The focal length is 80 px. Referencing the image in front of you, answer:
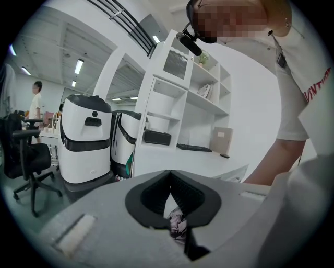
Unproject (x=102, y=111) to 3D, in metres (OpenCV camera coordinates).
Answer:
(-0.652, -0.210, 0.643)

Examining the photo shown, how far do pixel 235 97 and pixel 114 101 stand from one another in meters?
6.823

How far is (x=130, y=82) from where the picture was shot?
291.3 cm

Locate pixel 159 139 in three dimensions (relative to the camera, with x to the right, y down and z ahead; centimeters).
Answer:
(-6.4, 5.6, 64.3)

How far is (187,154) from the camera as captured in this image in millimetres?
568

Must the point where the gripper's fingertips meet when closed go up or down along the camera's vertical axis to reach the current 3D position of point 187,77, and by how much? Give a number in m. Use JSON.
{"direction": "up", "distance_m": 0.513}

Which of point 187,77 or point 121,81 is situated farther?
point 121,81

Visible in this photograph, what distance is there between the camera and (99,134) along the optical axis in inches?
25.75

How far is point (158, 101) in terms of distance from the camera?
1.483 meters

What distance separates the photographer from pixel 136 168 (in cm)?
25.5

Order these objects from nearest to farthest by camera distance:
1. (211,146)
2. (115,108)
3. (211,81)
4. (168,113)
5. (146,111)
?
(146,111), (211,81), (211,146), (168,113), (115,108)

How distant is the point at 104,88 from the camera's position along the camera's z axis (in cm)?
112.9

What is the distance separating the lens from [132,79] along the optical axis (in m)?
2.658

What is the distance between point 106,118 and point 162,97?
1058mm

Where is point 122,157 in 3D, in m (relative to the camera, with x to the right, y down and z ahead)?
(-0.695, 0.377, 1.082)

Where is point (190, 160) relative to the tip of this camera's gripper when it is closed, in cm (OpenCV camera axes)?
(13.2, 11.6, 34.5)

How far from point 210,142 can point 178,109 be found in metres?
0.730

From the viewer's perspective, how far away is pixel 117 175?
1080 millimetres

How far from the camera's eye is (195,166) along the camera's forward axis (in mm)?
377

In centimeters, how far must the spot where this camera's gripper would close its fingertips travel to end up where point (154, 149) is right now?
43.8

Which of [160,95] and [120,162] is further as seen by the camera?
[160,95]

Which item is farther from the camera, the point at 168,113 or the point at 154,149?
the point at 168,113

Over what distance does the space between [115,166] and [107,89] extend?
4.633 feet

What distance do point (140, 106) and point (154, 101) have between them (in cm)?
46.8

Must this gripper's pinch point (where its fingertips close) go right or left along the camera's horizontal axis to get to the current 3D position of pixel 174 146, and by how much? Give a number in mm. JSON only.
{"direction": "right", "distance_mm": 43}

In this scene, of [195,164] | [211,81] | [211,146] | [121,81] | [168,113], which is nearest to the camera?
[195,164]

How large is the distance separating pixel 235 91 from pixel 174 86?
893mm
